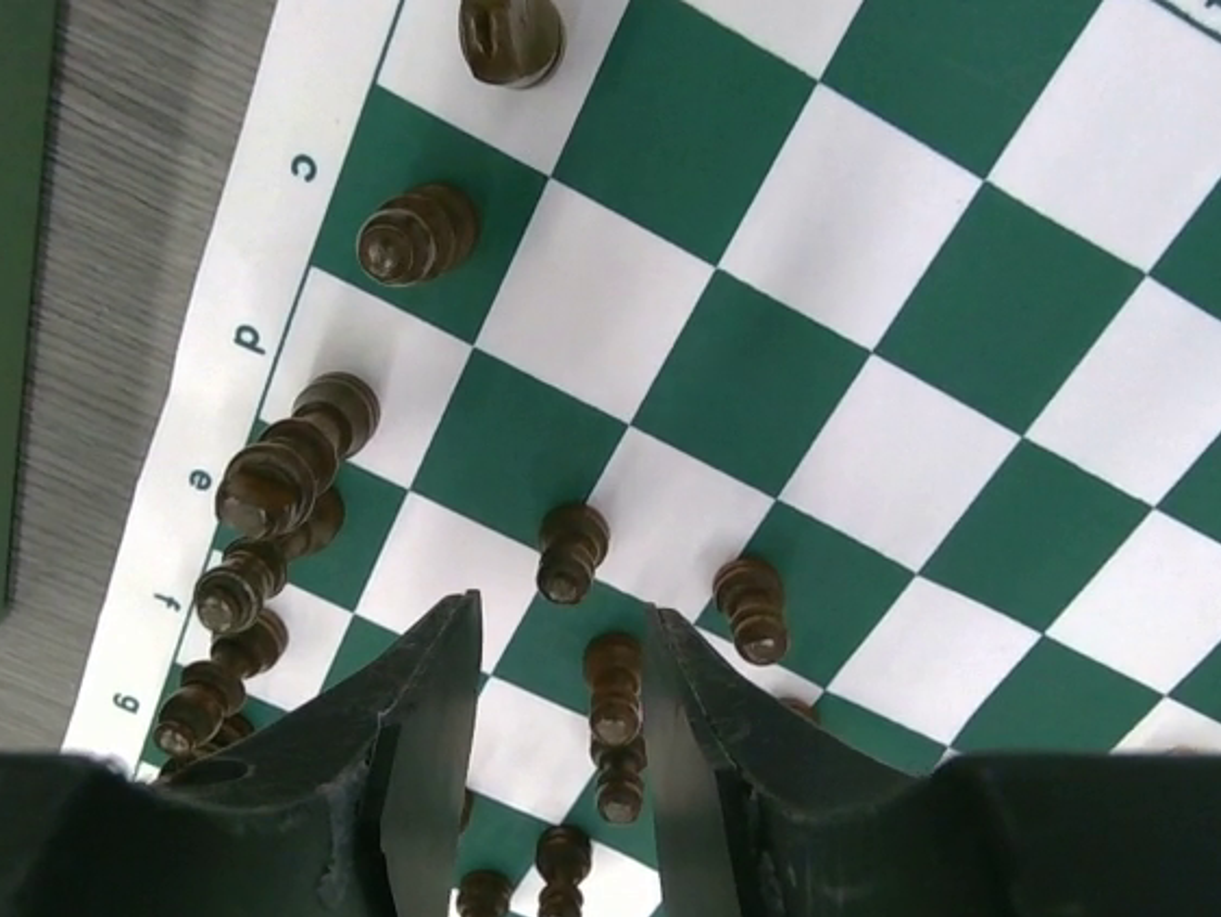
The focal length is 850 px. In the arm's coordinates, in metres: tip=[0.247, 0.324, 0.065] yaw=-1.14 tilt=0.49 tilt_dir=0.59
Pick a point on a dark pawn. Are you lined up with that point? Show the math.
Dark pawn: at (572, 531)
Spot straight below the gripper: (568, 564)
Error right in the picture ~ 0.000 m
Error up in the picture ~ 0.001 m
Picture right, in the arm's axes = (cos(yaw), sin(yaw)) = (cos(-1.14), sin(-1.14)) = (0.418, -0.909)
Picture up, in the arm's axes = (-sin(yaw), cos(yaw)) = (0.909, 0.418)
Move = error right * picture right + error up * picture up = 0.000 * (0.418, -0.909) + 0.001 * (0.909, 0.418) = (0.001, 0.000) m
New position = tip + move = (0.247, 0.324) + (0.001, 0.000) = (0.248, 0.324) m
Length of the move = sqrt(0.001**2 + 0.000**2) = 0.001 m
Lined up (within 0.02 m)? 0.001 < 0.02, so yes
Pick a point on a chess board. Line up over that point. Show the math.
Chess board: at (870, 294)
Spot straight below the gripper: (568, 564)
Error right in the picture ~ 0.057 m
Error up in the picture ~ 0.051 m
Picture right, in the arm's axes = (cos(yaw), sin(yaw)) = (cos(-1.14), sin(-1.14)) = (0.418, -0.909)
Picture up, in the arm's axes = (-sin(yaw), cos(yaw)) = (0.909, 0.418)
Move = error right * picture right + error up * picture up = 0.057 * (0.418, -0.909) + 0.051 * (0.909, 0.418) = (0.070, -0.030) m
New position = tip + move = (0.247, 0.324) + (0.070, -0.030) = (0.317, 0.294) m
Length of the move = sqrt(0.070**2 + (-0.030)**2) = 0.076 m
Lined up before the move (within 0.02 m)? 0.076 >= 0.02, so no
